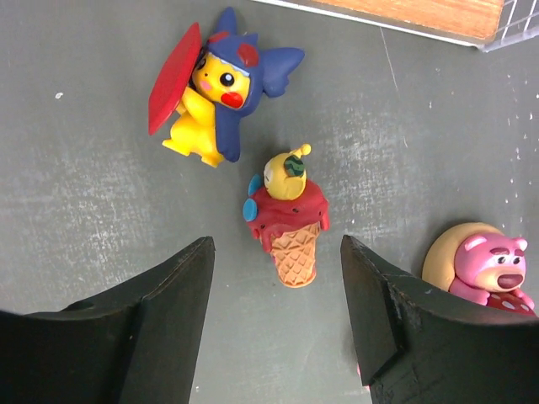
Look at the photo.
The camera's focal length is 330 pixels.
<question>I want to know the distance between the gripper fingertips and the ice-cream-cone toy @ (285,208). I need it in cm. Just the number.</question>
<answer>1.7</answer>
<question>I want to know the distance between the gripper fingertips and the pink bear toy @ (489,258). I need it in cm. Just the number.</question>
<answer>11.5</answer>
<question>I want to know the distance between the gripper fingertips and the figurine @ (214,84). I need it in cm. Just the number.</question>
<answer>7.4</answer>
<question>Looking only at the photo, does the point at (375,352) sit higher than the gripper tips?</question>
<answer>no</answer>
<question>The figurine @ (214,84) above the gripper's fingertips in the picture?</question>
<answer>yes</answer>
